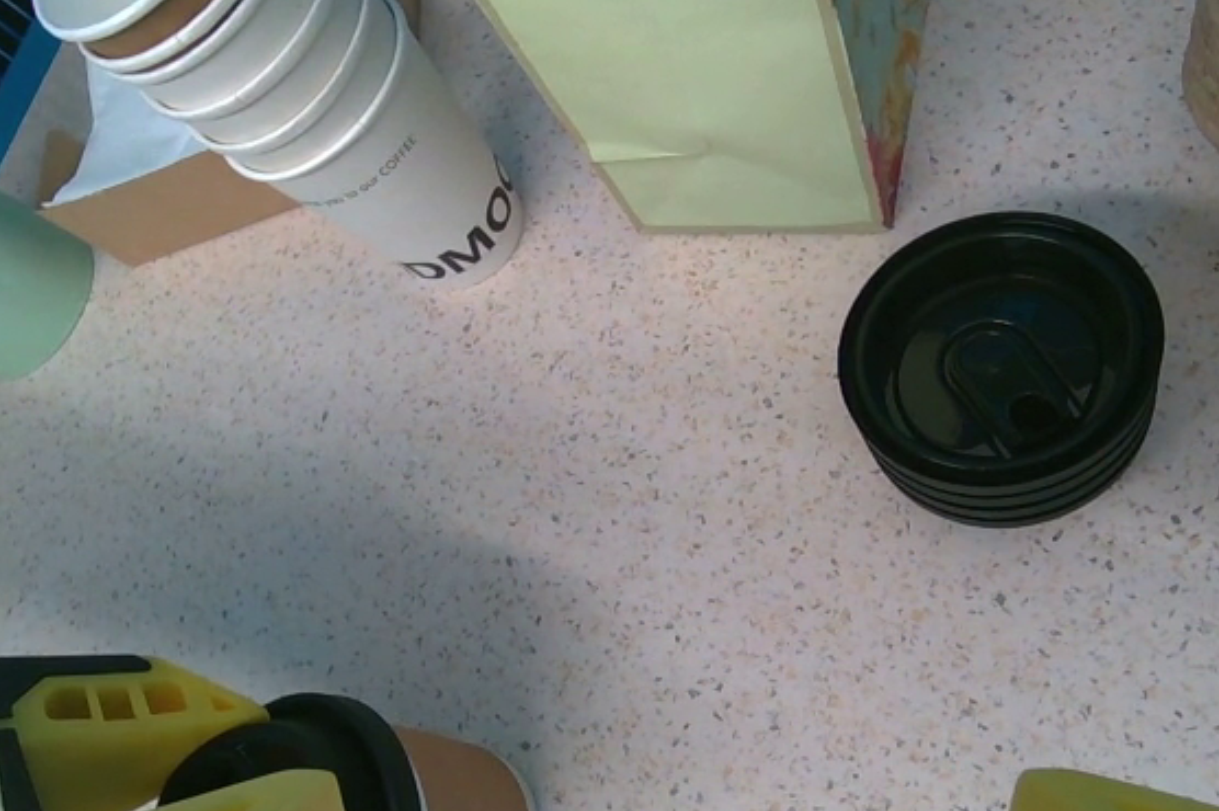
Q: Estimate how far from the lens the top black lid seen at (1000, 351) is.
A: Around 26.3 centimetres.
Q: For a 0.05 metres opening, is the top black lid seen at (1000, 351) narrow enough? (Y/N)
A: N
